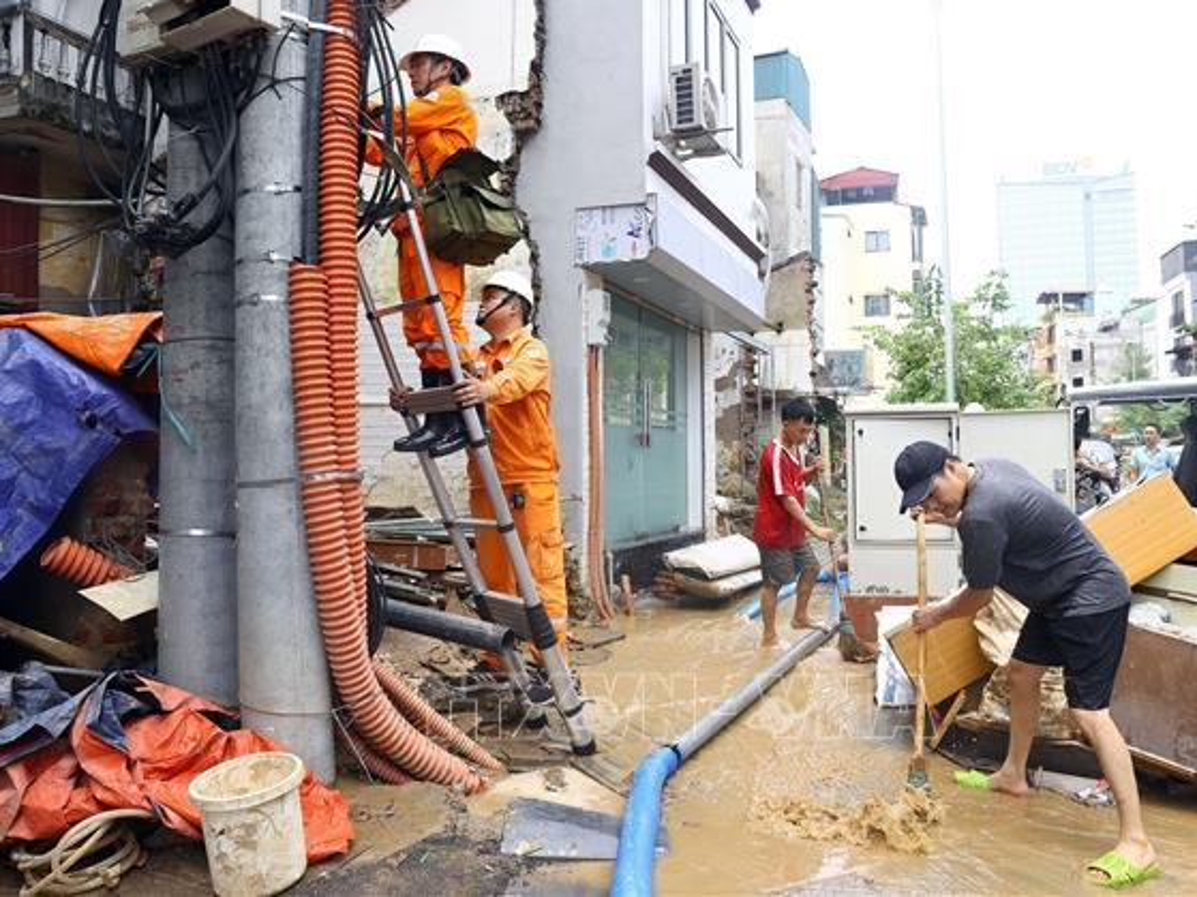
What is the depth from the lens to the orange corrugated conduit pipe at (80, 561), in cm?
349.8
